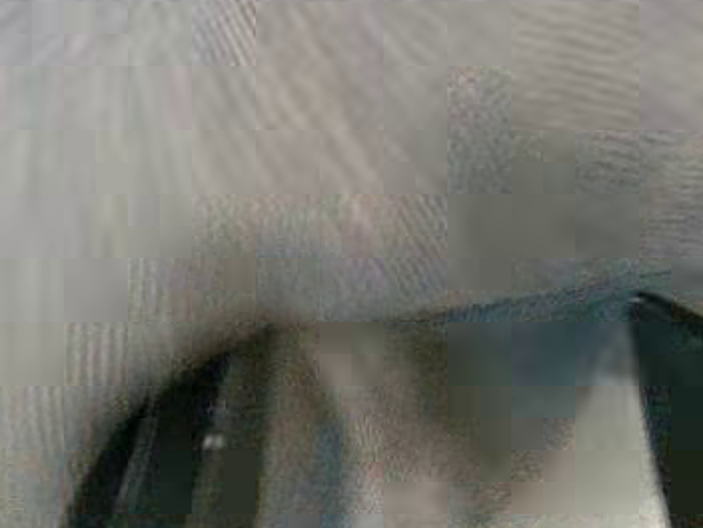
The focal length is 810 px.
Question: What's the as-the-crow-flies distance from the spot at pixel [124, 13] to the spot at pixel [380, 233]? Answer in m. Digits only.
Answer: 0.033

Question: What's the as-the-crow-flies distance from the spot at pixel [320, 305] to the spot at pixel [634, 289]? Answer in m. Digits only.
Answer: 0.038

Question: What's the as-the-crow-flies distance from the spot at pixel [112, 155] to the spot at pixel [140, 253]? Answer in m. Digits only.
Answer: 0.010

